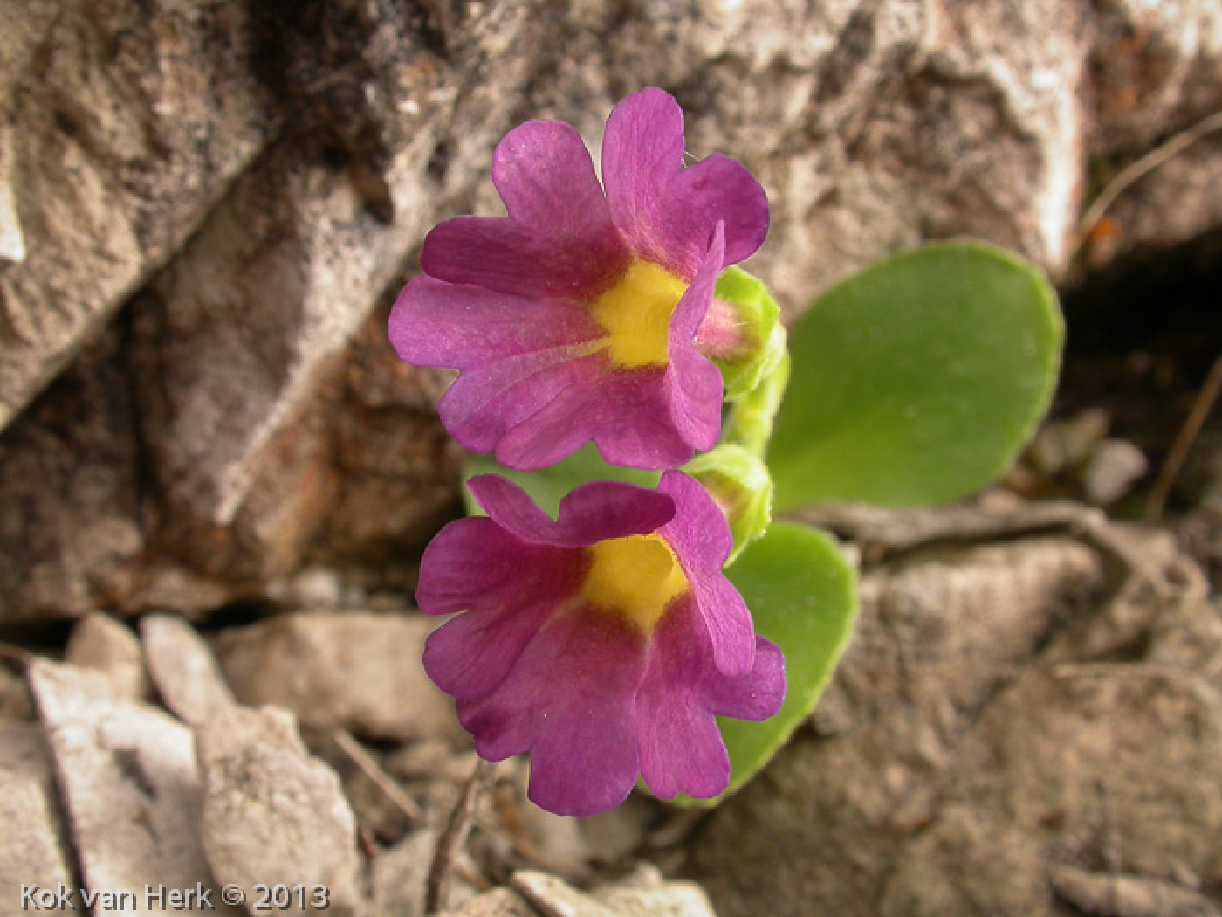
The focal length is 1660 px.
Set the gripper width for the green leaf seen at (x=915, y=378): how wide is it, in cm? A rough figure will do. The green leaf seen at (x=915, y=378): about 2 cm.
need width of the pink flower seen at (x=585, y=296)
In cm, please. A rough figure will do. Around 2 cm, I'd say.
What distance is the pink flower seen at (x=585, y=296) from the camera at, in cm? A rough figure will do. I'd estimate 10 cm.
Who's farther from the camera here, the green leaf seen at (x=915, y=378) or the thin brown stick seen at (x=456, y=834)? Farther: the green leaf
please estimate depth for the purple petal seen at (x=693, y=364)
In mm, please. Around 90 mm.
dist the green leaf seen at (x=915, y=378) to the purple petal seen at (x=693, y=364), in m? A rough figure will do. Somewhere around 0.05 m.
